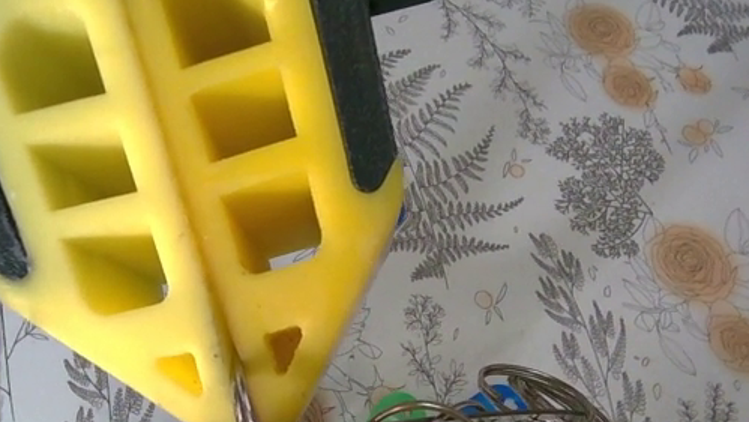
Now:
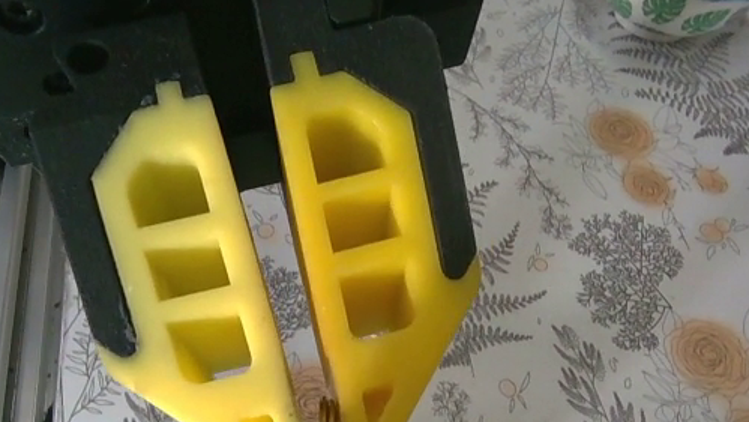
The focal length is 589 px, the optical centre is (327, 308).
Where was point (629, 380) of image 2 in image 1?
[609, 288]
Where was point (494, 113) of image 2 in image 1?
[467, 10]
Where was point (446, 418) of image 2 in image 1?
[419, 332]
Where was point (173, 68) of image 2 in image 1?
moved
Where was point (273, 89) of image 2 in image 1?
moved
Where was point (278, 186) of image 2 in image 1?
hidden
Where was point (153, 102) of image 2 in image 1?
moved
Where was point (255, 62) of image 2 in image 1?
moved
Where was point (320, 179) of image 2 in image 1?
moved
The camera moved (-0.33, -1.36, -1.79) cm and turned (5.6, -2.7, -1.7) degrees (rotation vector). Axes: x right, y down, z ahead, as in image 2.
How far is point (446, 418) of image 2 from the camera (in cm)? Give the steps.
Match in image 1: (419, 332)
Lens distortion: small
With the camera's turn undone = (419, 332) rotated by (-5.6, 2.7, 1.7) degrees = (447, 394)
Disparity in y = 394 - 418 = -24 px
Pixels from centre = 394 - 308 = 86 px
Depth = (focal length * move down - pixels from centre * move ahead) / disparity = (589 * (-1.36) - 86 * (-1.79)) / (-24) = (-801.04 - (-153.94)) / (-24) = -647.1 / (-24) = 27.0 cm
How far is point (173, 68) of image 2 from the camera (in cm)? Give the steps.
Match in image 1: it moved, so can't triangulate
Depth ~ 9.1 cm
